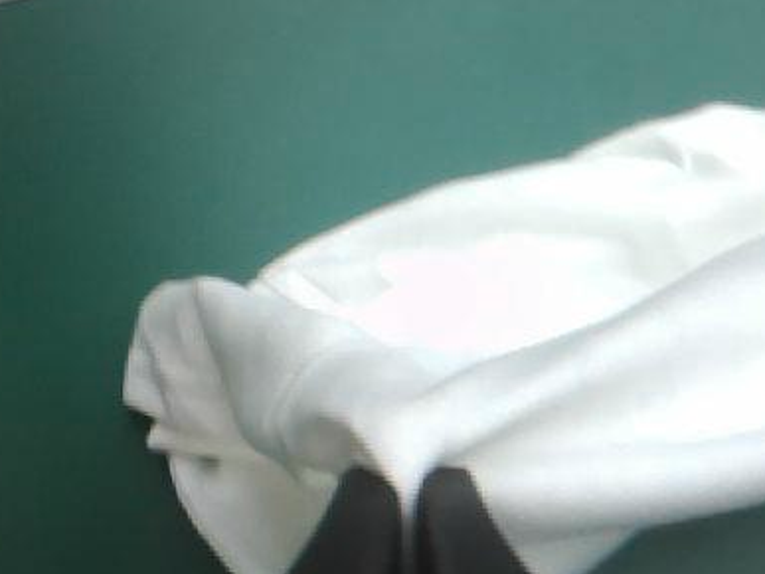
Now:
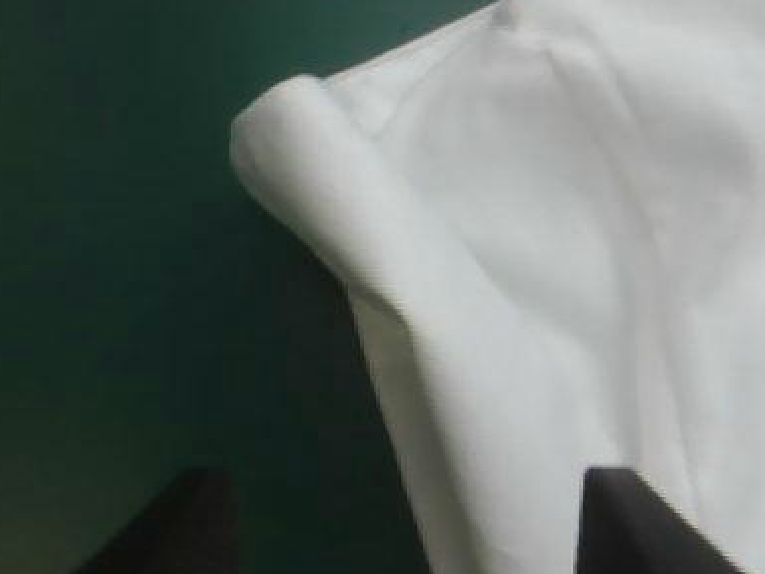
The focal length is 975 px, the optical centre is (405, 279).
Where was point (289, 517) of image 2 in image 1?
out of view
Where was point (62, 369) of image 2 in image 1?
out of view
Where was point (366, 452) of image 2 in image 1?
out of view
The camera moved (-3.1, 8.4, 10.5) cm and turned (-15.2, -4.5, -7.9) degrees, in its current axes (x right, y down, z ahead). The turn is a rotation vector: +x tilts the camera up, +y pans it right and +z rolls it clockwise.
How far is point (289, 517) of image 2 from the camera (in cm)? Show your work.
Match in image 1: out of view, so can't triangulate
Depth ≈ 23.1 cm
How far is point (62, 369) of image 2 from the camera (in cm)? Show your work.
Match in image 1: out of view, so can't triangulate
Depth ≈ 23.7 cm
